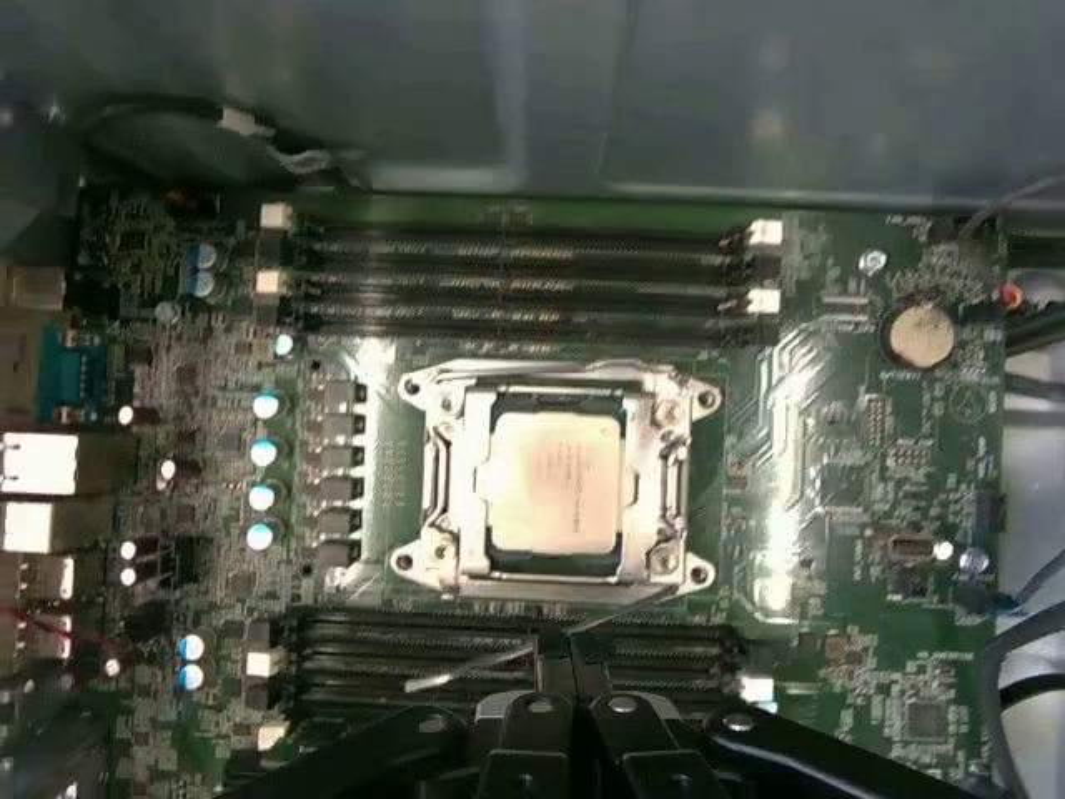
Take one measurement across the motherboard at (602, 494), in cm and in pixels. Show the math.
Actual span ≈ 28.7 cm
Opposite edges: (113, 494), (999, 494)
Span in pixels = 999 - 113 = 886 px
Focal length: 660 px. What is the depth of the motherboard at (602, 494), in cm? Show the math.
Distance = focal length · actual span / span in pixels = 660 · 28.7 / 886 = 21.4 cm
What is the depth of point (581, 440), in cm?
20.6
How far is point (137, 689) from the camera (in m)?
0.215
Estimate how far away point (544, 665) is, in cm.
14.3
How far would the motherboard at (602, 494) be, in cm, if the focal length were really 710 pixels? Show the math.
Distance = focal length · actual span / span in pixels = 710 · 28.7 / 886 = 23.0 cm
